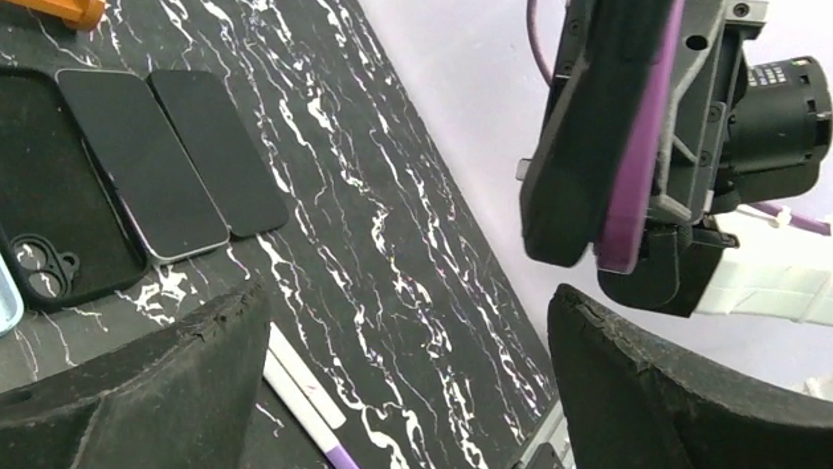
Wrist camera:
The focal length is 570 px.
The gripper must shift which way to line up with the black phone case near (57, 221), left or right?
Left

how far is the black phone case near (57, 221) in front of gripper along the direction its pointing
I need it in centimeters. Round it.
13 cm

